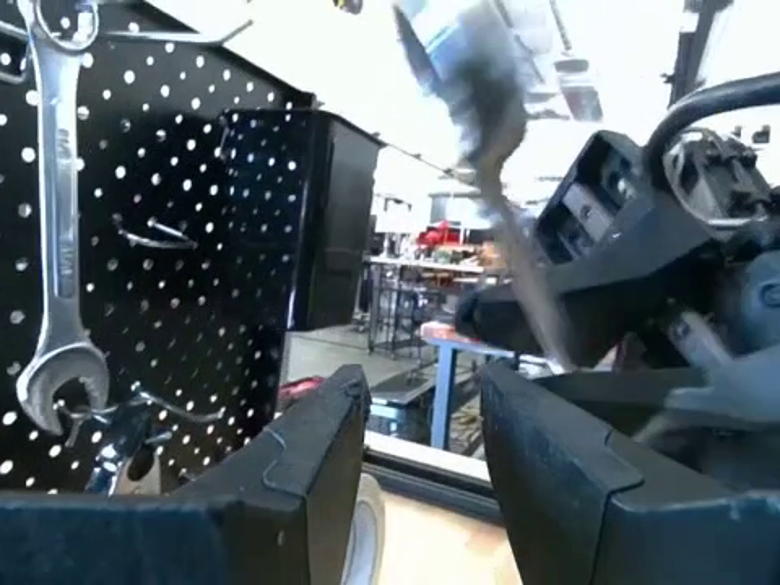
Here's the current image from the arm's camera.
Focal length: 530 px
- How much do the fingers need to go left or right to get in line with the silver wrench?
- 0.110 m to the left
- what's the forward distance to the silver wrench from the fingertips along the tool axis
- about 0.053 m
